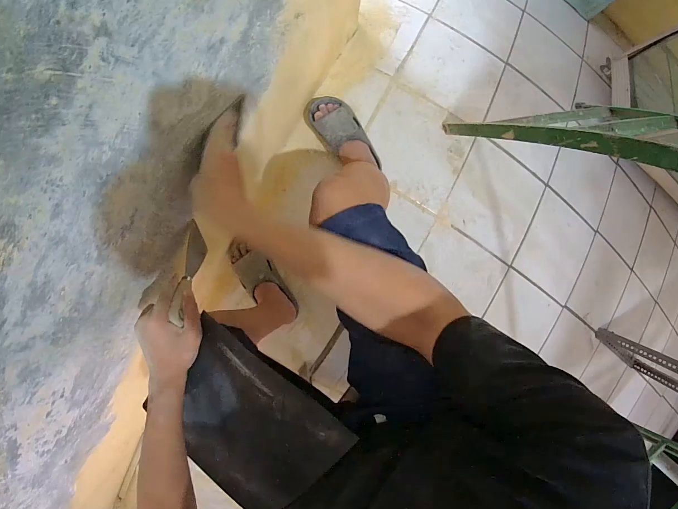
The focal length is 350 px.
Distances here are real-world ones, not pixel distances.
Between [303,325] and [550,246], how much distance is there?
2.829 ft

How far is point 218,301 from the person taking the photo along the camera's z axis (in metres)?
0.931

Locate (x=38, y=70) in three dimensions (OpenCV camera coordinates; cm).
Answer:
(-17.4, -11.4, 12.3)

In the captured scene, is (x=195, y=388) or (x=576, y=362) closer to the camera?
(x=195, y=388)

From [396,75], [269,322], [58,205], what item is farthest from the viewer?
[396,75]

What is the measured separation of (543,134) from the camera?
1.826 feet

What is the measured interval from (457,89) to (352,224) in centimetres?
78.8

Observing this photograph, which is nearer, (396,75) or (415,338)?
(415,338)

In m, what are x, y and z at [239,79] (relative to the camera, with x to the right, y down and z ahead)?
(-0.131, -0.245, 0.422)

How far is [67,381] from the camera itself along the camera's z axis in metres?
0.332

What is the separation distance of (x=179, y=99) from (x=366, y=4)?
950 millimetres

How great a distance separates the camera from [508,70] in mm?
940

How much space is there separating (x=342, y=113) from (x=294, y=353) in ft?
2.298

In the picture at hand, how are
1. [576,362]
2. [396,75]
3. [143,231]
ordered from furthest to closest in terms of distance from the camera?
1. [576,362]
2. [396,75]
3. [143,231]

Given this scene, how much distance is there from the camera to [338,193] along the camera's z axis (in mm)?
445

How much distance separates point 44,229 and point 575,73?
1.517 m

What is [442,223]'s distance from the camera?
0.986 metres

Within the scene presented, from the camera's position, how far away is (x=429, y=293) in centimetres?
35.6

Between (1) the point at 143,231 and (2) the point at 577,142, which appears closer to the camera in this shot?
(1) the point at 143,231

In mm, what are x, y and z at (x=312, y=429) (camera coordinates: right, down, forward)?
(-29, 236, 422)

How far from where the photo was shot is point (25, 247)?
0.605 ft

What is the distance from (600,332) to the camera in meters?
1.058

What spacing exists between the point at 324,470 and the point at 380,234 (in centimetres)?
32.7
